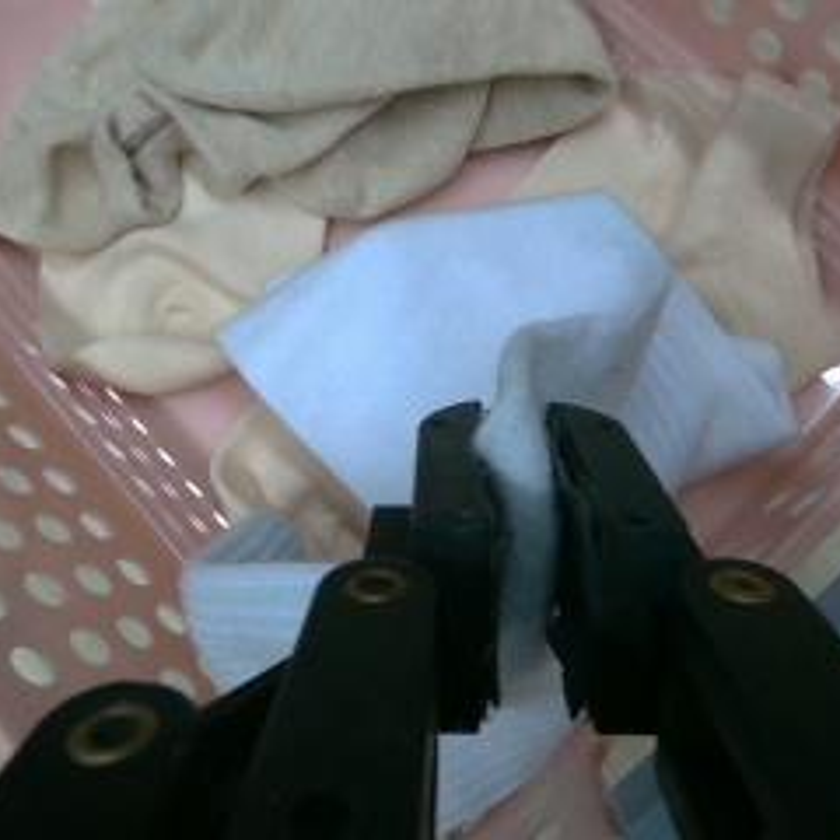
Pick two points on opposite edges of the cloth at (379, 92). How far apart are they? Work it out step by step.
Physical size ≈ 16.5 cm
Edges: (0, 139), (612, 64)
Size in pixels = √((612 - 0)² + (139 - 64)²) = 617 px
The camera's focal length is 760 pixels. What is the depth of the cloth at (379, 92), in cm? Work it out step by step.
Distance from the camera = focal length · physical size / size in pixels = 760 · 16.5 / 617 = 20.3 cm
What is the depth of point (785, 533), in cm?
14.3
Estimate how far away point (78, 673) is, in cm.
14.0
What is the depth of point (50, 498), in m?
0.175
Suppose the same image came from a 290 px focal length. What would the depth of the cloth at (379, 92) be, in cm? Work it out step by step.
Distance from the camera = focal length · physical size / size in pixels = 290 · 16.5 / 617 = 7.8 cm
